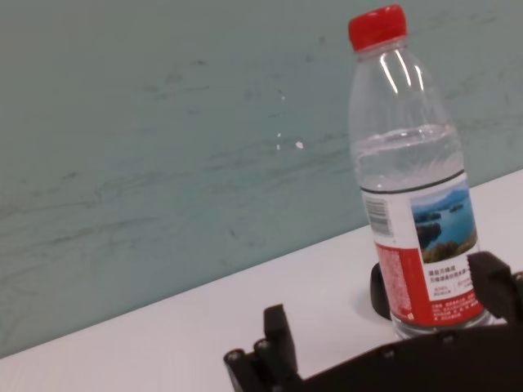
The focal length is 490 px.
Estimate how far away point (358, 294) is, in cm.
45.1
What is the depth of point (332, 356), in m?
0.368
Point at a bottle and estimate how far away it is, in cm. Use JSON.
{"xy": [413, 175], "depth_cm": 27.8}
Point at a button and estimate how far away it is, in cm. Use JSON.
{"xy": [377, 289], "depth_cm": 39.9}
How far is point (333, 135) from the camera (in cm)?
59.0
